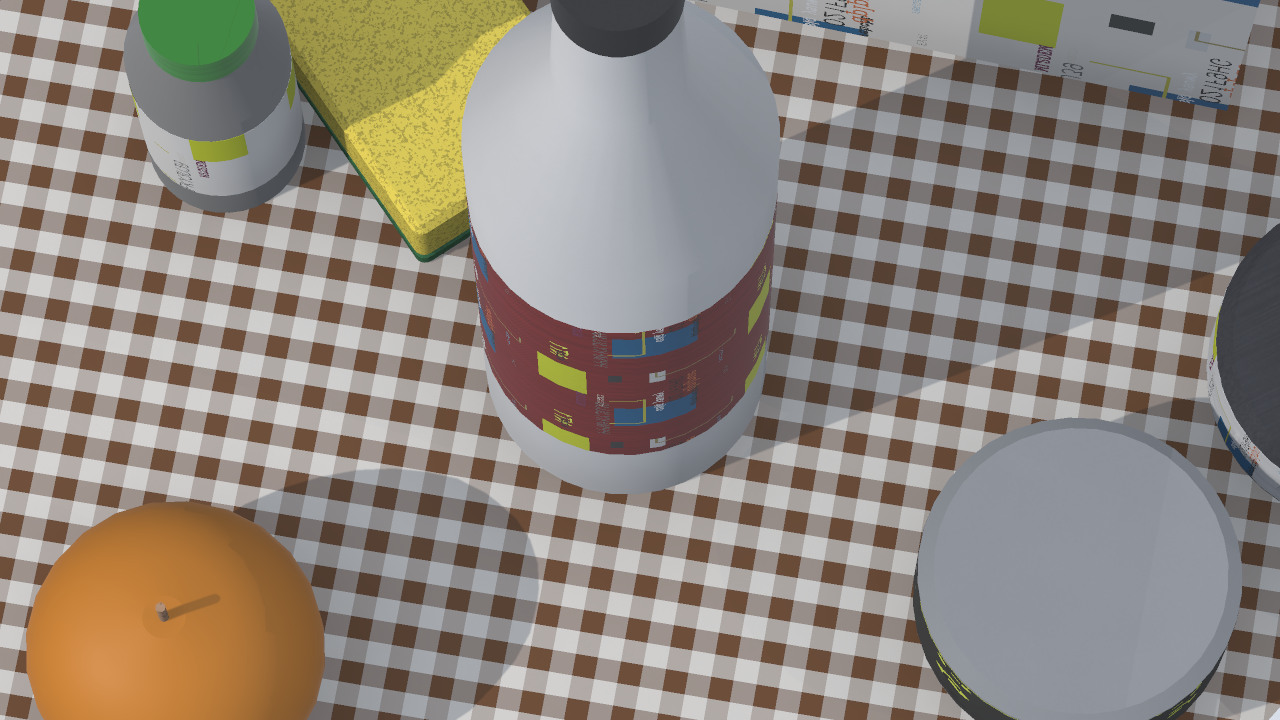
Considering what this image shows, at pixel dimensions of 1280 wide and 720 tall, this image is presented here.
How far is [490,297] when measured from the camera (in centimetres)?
135.2

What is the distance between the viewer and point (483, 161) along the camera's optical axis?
128.0 cm

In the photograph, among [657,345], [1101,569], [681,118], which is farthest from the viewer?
[1101,569]

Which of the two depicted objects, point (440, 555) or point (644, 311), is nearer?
point (644, 311)

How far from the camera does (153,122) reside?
142.7cm

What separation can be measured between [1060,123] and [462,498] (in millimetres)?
195

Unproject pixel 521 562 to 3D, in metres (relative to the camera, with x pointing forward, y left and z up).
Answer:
(1.455, 0.032, -0.054)

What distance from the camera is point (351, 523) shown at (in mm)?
1458

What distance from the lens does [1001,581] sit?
1.417 meters

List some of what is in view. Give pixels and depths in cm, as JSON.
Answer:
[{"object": "can", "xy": [1076, 577], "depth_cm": 141.7}]

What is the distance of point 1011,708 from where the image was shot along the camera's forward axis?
1409 mm

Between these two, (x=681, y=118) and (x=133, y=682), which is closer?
(x=681, y=118)

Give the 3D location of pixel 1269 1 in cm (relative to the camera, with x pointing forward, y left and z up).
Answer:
(149.9, -17.4, 9.9)

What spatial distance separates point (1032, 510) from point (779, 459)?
0.078 metres

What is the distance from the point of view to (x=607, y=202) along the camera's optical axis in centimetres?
125.8

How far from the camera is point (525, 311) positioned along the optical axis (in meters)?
1.327

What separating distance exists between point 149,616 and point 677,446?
5.83 inches

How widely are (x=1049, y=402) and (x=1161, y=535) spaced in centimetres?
6.4
